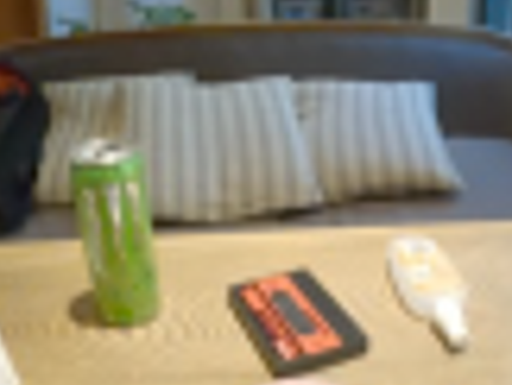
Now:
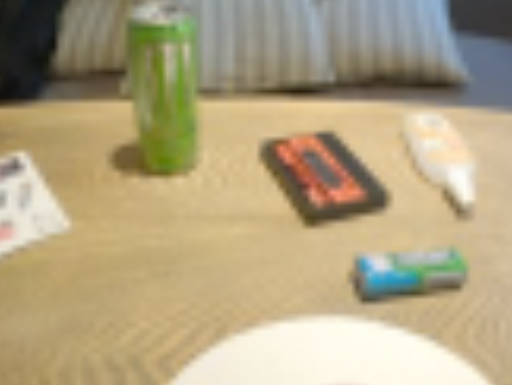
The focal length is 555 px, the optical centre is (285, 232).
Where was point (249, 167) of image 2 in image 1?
[215, 315]
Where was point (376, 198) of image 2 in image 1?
[353, 344]
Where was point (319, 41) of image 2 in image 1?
[304, 159]
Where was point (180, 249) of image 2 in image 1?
out of view
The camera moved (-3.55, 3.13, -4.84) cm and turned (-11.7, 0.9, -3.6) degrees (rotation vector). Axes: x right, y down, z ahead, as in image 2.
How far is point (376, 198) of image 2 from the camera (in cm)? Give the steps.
In image 1: (353, 344)
Lens distortion: small
With the camera's turn undone = (353, 344) rotated by (11.7, -0.9, 3.6) degrees = (339, 233)
Shift in x = 339 - 376 = -37 px
Pixels from centre = 339 - 285 = 54 px
Depth = (focal length * move right - pixels from centre * move ahead) / shift = (555 * (-3.55) - 54 * (-4.84)) / (-37) = (-1970.25 - (-261.36)) / (-37) = -1708.89 / (-37) = 46.2 cm
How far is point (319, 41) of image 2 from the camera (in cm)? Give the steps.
In image 1: (304, 159)
Lens distortion: too large to triangulate
Depth ≈ 118.9 cm
